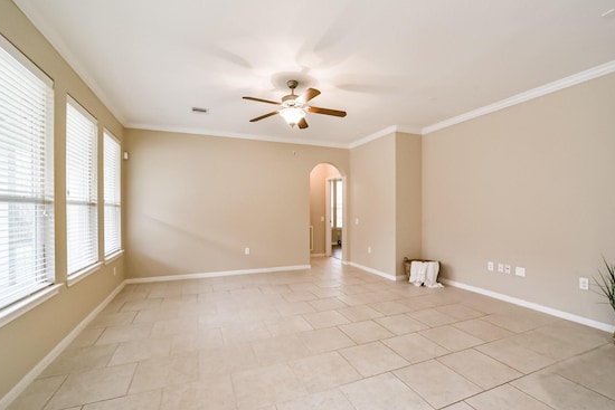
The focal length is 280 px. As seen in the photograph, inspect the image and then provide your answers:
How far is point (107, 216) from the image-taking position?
4.07 metres

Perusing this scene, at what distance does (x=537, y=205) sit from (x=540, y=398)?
238 cm

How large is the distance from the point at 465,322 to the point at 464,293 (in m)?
1.20

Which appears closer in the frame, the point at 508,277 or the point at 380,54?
the point at 380,54

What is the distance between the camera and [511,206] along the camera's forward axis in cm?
368

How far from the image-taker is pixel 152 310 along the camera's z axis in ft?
11.7

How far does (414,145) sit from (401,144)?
297 millimetres

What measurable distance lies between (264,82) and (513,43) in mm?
2413

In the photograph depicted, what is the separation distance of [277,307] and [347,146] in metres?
3.94

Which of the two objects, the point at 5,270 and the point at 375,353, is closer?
the point at 5,270

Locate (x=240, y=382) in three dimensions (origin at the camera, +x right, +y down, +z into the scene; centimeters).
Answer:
(-49, 131, 208)

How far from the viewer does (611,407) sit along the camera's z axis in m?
1.78

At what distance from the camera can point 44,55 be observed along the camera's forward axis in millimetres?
2274

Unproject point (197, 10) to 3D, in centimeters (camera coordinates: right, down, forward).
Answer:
(-81, -143, 203)

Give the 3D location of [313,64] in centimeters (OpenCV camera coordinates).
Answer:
(6, -141, 275)

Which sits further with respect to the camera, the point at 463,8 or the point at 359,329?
the point at 359,329

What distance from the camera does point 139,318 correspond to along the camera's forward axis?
328cm

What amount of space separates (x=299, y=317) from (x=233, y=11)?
3067 millimetres

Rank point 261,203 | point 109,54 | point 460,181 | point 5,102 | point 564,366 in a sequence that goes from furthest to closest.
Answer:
point 261,203 > point 460,181 > point 109,54 > point 564,366 > point 5,102

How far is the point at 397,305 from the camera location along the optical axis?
12.1 ft

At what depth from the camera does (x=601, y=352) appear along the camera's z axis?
2431 mm

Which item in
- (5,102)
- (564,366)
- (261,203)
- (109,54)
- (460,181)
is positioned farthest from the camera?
(261,203)

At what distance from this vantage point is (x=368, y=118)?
178 inches
